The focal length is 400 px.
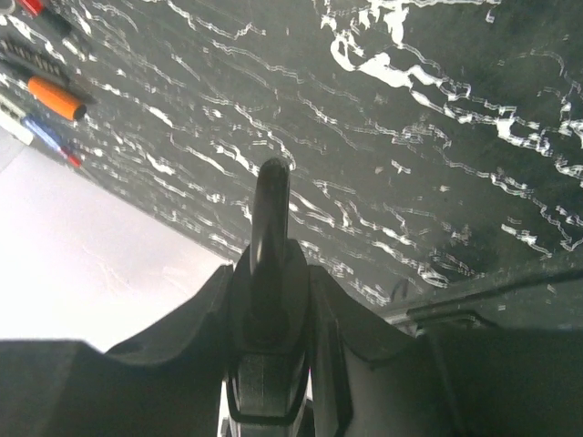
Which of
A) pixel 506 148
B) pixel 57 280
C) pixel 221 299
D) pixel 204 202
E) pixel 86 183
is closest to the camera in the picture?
pixel 221 299

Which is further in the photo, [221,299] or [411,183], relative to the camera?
[411,183]

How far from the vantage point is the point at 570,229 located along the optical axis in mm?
267

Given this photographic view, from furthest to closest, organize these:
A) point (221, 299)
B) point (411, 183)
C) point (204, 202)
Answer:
point (204, 202) → point (411, 183) → point (221, 299)

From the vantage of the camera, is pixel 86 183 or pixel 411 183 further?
pixel 86 183

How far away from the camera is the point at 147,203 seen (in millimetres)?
686

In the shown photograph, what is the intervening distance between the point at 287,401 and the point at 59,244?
2.509ft

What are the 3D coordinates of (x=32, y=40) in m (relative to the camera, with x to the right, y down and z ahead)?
(-0.263, -0.181, 0.389)

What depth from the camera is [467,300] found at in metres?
0.426

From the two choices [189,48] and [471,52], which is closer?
[471,52]

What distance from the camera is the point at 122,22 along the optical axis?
0.985ft

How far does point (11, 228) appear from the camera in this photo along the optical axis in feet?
2.402

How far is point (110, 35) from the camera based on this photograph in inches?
12.70

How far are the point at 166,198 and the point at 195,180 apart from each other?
14.0 centimetres

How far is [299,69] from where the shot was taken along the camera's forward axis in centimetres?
25.9

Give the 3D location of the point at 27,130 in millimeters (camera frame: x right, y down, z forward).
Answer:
(-409, -137, 595)

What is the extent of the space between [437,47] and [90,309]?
732 millimetres

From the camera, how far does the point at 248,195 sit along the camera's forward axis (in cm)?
45.9

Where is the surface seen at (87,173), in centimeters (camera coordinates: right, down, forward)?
(-36.8, -8.2, 70.0)

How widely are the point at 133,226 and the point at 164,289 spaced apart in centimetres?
14.4

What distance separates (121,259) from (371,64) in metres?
0.674

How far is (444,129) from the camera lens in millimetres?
246

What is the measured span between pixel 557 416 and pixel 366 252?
40.7 cm
